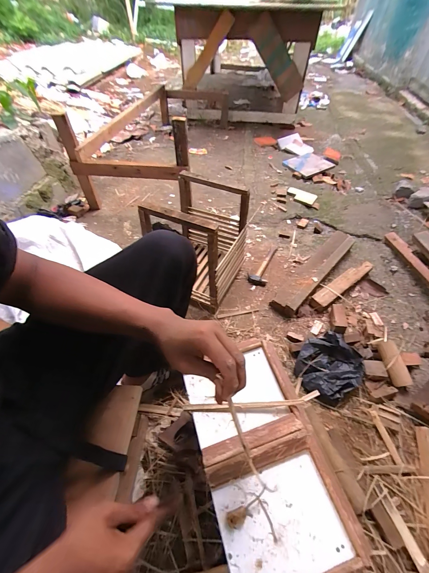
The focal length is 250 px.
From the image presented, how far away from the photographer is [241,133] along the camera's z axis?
221.4cm

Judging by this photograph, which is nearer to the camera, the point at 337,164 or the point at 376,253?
the point at 376,253

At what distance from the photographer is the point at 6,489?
338 millimetres

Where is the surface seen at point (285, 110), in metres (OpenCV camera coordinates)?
(0.628, -1.567, 2.246)

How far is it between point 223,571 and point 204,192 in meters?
1.554

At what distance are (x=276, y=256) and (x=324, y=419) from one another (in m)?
0.681

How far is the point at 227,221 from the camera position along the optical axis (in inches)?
39.71

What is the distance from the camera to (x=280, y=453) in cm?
42.3

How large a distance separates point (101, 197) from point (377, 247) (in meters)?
1.533

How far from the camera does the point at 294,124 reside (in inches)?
91.61

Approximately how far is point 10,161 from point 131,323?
4.284 feet

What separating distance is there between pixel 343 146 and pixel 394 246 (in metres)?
1.395

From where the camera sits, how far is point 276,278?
108.6 centimetres

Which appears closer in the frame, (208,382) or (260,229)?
(208,382)

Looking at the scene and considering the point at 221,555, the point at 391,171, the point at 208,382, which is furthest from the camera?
the point at 391,171

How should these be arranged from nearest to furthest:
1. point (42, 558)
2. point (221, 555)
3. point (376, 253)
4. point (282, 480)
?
point (42, 558), point (282, 480), point (221, 555), point (376, 253)

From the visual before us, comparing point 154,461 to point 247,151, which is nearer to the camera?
point 154,461

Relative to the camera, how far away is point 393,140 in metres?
2.140

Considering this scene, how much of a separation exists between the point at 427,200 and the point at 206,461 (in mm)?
1771

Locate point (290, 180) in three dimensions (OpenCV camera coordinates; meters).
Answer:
(0.502, -0.695, 1.658)

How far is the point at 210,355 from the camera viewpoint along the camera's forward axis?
11.41 inches

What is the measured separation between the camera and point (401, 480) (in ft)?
2.092

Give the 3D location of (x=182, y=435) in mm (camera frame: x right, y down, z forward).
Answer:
(-89, 415, 703)
